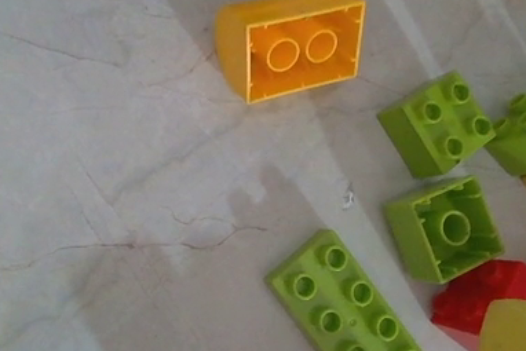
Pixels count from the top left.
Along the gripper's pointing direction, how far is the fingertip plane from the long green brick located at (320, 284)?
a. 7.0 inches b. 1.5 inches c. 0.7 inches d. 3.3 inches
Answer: d. 3.3 inches
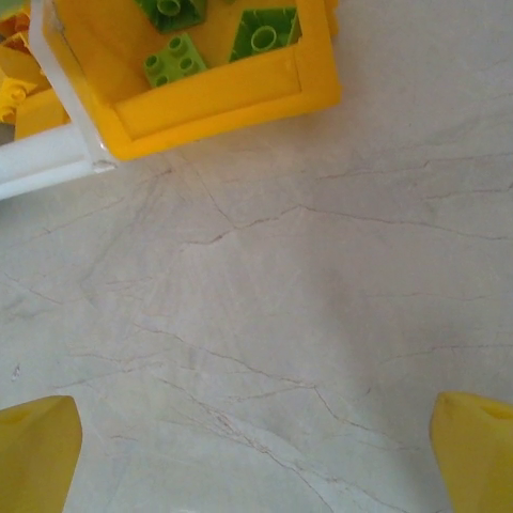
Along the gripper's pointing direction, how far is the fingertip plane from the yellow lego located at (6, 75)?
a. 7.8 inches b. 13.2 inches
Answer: a. 7.8 inches
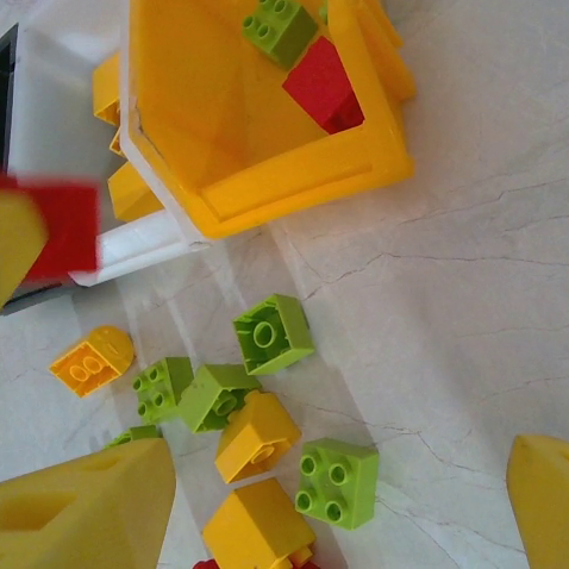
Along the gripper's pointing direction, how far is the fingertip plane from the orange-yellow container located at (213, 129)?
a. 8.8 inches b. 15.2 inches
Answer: a. 8.8 inches
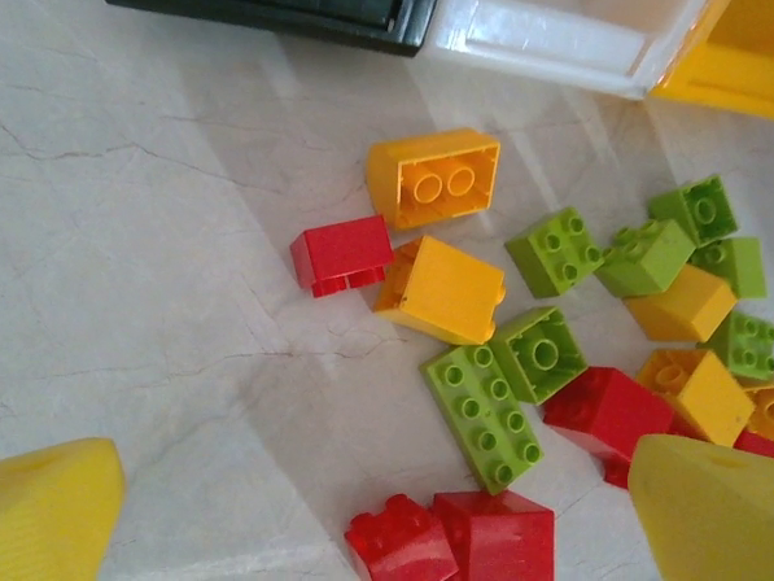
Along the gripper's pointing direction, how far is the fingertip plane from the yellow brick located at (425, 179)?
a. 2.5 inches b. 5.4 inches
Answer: b. 5.4 inches
